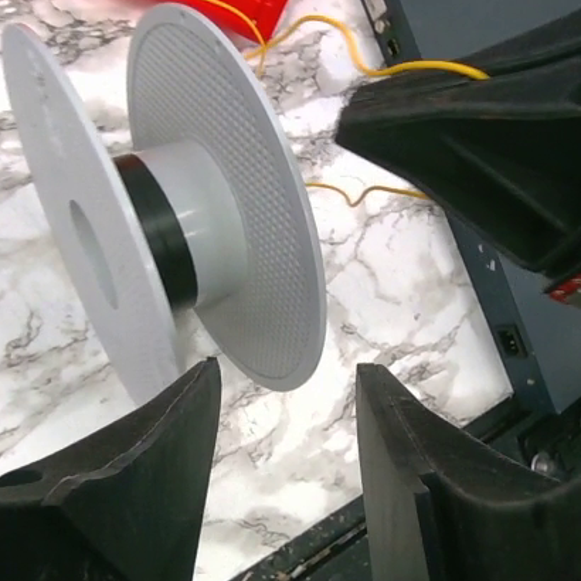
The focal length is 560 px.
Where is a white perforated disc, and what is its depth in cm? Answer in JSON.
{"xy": [193, 88], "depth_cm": 24.6}
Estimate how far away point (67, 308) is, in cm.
34.7
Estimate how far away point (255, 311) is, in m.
0.285
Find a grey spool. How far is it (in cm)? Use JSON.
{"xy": [209, 142], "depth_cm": 25.4}
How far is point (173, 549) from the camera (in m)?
0.104
